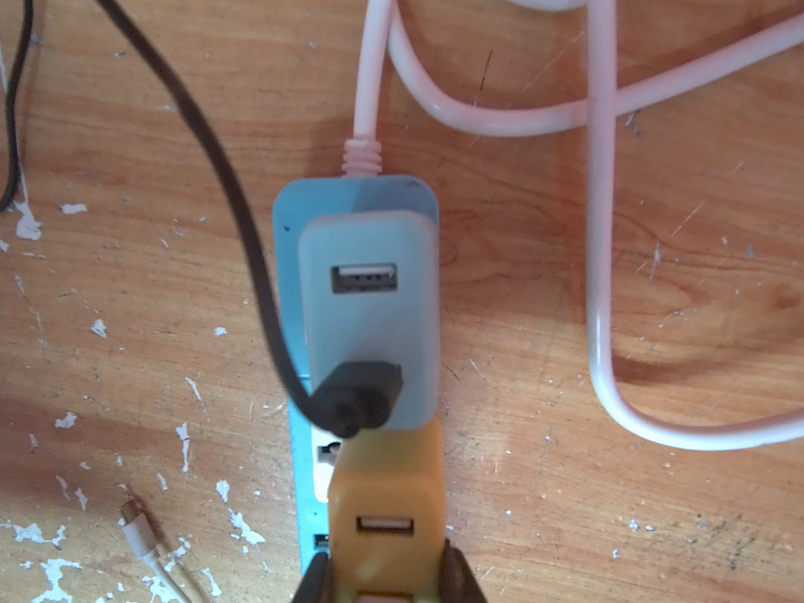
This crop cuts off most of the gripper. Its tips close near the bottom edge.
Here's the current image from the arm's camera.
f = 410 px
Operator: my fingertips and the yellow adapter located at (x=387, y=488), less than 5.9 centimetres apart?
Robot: Yes.
